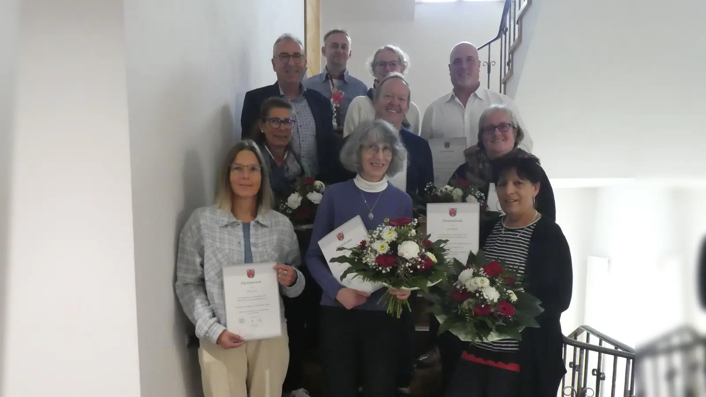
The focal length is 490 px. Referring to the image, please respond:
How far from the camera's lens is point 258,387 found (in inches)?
84.7

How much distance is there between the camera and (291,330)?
8.48 feet

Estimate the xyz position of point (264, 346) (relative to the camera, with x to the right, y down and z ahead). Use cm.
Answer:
(-39, 65, 217)

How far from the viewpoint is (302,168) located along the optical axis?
2.97 meters

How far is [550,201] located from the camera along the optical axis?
2.40 m

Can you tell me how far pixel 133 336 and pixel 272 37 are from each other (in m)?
3.46

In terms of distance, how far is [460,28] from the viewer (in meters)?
7.33

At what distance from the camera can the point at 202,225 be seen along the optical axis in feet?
7.02

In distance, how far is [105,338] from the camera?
179cm

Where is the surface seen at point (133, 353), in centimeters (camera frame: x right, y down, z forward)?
(-81, 57, 180)

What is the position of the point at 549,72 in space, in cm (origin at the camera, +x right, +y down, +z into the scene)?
(172, -110, 429)

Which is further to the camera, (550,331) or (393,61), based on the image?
(393,61)

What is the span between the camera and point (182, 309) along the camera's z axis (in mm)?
2242

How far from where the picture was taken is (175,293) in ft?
7.06

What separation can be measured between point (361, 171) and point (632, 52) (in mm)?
2274

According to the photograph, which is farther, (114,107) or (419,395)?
(419,395)

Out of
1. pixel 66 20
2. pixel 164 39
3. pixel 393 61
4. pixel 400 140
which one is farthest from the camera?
pixel 393 61

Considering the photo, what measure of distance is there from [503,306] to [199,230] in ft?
4.25

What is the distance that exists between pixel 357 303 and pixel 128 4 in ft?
4.76

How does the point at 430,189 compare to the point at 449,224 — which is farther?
the point at 430,189

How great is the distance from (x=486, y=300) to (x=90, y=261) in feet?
4.80

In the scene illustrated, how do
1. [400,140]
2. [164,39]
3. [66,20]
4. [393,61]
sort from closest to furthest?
[66,20] → [164,39] → [400,140] → [393,61]

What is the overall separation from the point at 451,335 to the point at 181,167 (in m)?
1.47
